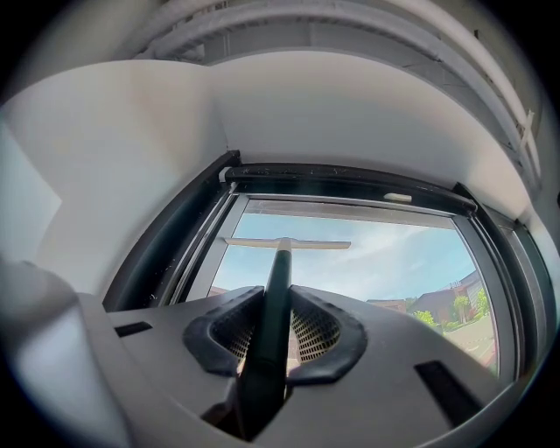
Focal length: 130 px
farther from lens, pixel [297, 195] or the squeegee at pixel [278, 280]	pixel [297, 195]
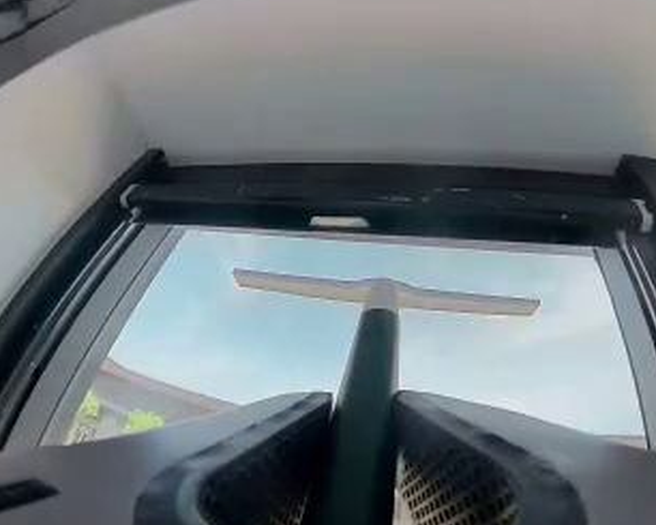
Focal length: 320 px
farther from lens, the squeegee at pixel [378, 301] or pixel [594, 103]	pixel [594, 103]
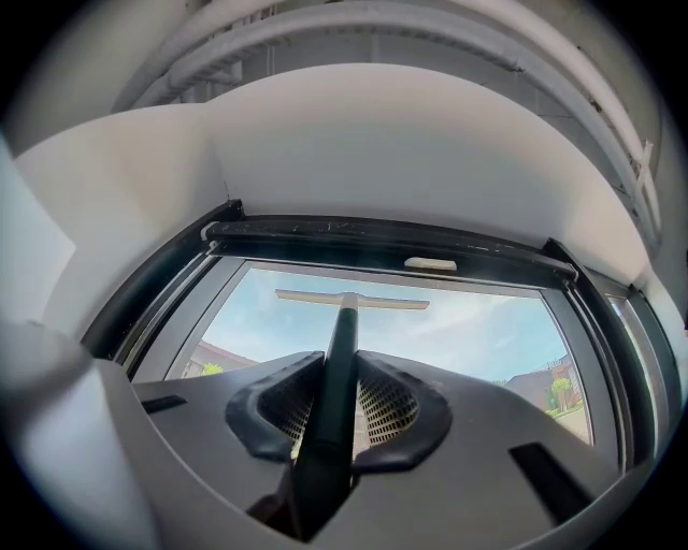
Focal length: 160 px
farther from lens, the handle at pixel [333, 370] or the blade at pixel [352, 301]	the blade
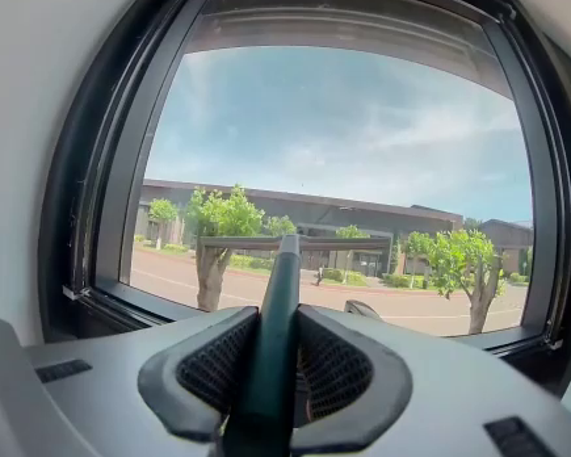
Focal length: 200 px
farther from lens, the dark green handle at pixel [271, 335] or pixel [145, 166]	pixel [145, 166]
